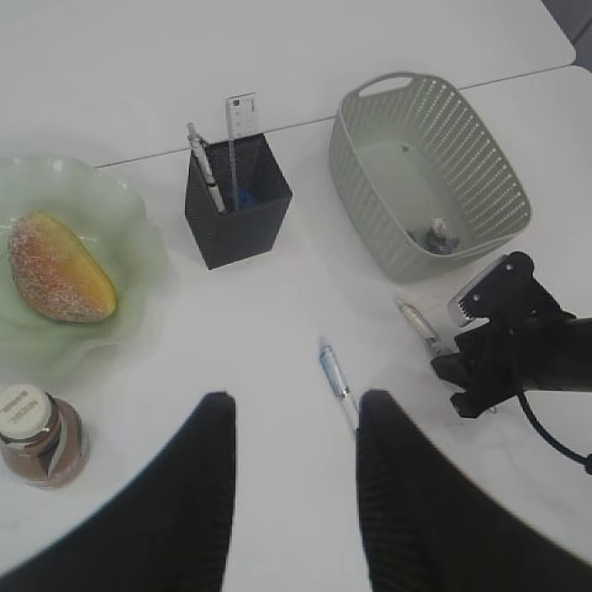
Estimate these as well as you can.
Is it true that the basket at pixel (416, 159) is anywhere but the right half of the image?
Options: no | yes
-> no
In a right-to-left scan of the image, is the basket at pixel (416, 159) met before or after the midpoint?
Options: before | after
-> before
